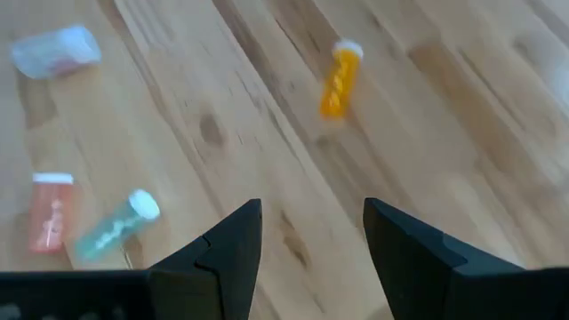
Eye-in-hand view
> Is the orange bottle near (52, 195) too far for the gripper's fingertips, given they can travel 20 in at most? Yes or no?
no
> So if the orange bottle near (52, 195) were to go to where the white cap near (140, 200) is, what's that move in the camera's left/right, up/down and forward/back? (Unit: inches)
right 3.2 in, down 0.1 in, back 0.3 in
